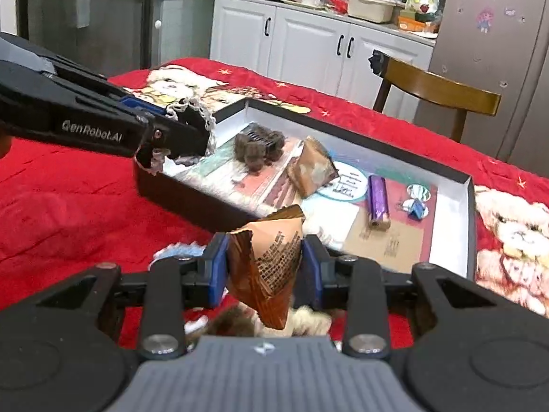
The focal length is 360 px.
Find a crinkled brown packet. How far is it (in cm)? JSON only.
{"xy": [312, 170], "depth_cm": 36.3}
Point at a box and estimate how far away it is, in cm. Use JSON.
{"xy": [441, 241], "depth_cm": 31.9}
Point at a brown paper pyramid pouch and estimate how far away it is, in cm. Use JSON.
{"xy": [264, 250], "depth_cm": 13.3}
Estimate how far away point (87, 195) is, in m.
0.33
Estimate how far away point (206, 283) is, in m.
0.09
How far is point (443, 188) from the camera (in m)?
0.40
